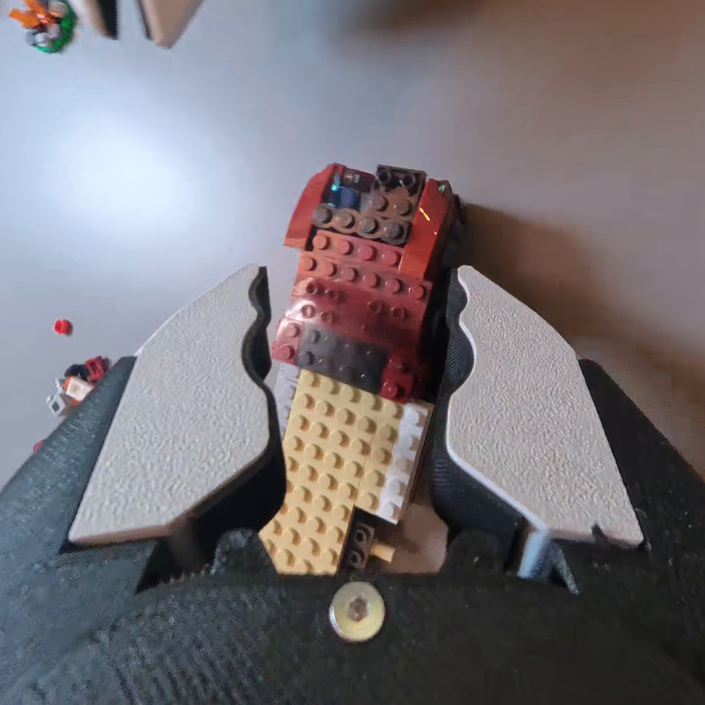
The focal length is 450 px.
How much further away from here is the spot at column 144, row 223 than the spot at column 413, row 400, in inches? Approximately 2.6 in
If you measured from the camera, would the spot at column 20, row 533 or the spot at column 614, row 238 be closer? The spot at column 20, row 533
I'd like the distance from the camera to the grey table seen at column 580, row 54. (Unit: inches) Approximately 5.5 in
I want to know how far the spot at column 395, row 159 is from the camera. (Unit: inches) Approximately 6.6 in
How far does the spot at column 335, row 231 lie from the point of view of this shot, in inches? Approximately 5.6 in
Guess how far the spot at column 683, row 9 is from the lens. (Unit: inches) Approximately 5.0 in
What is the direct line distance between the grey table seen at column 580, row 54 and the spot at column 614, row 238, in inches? Approximately 2.5 in
